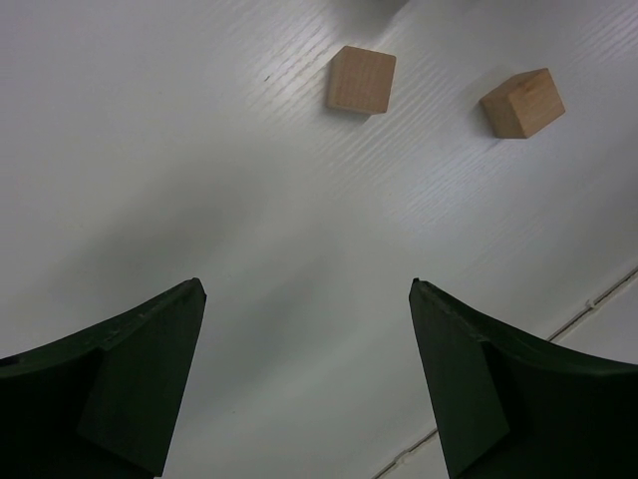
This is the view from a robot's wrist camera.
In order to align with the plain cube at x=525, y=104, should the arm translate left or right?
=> right
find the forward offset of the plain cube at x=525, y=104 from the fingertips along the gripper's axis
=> about 0.123m
